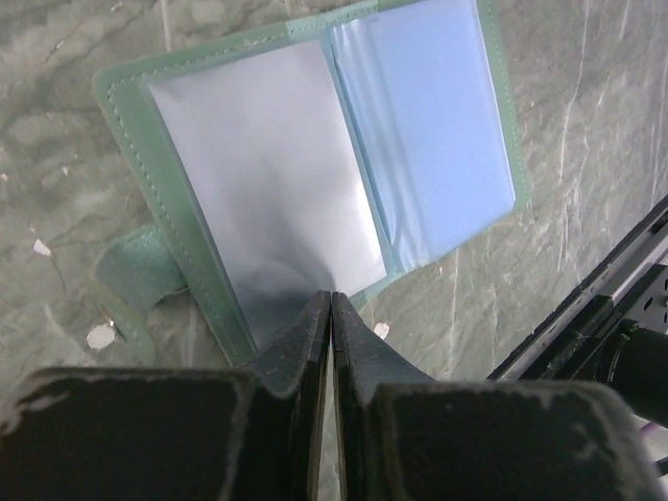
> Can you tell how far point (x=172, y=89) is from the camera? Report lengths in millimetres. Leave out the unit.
115
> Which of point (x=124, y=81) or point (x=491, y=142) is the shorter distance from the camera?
point (x=124, y=81)
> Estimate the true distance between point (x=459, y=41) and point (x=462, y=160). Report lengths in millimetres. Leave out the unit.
47
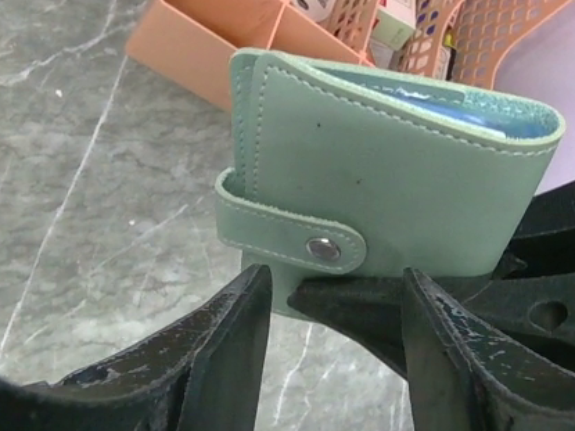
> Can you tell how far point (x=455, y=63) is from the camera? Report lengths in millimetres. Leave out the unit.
606
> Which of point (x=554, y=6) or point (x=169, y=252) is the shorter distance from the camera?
point (x=169, y=252)
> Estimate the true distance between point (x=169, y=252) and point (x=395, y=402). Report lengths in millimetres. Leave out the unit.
269
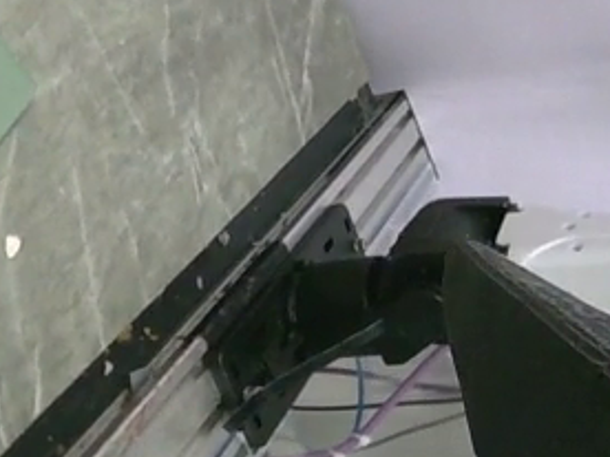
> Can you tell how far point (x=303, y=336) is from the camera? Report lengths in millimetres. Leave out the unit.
554
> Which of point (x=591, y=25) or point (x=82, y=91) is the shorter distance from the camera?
point (x=82, y=91)
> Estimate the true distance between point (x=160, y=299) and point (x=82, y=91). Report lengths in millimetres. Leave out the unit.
121
